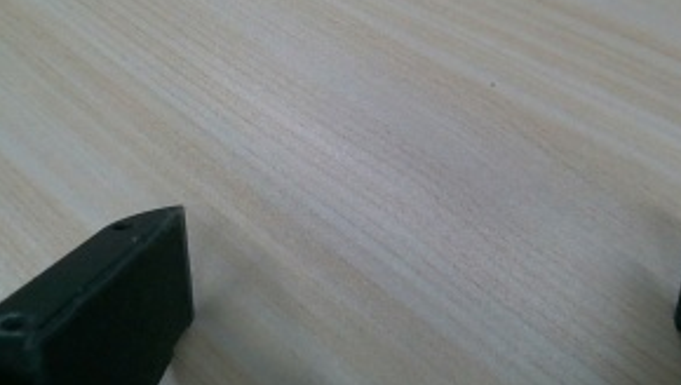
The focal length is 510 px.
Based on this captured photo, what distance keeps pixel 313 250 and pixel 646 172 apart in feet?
0.243

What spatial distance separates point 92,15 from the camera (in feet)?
0.455

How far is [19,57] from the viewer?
0.437 ft

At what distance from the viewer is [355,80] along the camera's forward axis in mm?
123

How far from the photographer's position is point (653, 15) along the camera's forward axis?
0.127 m

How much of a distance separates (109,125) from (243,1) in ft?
0.156

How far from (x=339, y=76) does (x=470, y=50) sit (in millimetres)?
33

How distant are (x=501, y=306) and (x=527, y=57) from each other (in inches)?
2.50

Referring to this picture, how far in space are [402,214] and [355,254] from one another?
13mm

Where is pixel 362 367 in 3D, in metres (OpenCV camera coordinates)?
(0.004, 0.032, 0.093)

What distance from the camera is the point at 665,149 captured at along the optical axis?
10.8cm

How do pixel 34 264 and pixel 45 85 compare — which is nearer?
pixel 34 264

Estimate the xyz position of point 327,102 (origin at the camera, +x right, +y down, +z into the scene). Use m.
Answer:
(-0.003, -0.021, 0.120)

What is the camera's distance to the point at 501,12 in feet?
0.426

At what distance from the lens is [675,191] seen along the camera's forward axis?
10.4 cm

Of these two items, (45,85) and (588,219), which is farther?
(45,85)

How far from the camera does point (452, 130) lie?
11.4 cm

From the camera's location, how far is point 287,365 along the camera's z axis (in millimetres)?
94

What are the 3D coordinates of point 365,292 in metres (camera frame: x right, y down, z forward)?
(0.005, 0.019, 0.099)

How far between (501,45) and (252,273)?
0.267 ft

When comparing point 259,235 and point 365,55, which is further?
point 365,55
